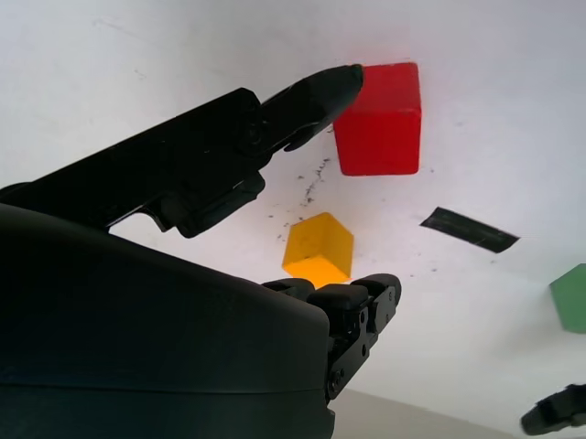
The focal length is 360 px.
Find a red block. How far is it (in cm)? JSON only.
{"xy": [380, 119], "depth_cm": 19.6}
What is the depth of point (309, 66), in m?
0.231
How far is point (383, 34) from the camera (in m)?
0.207
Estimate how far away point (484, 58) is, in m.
0.207
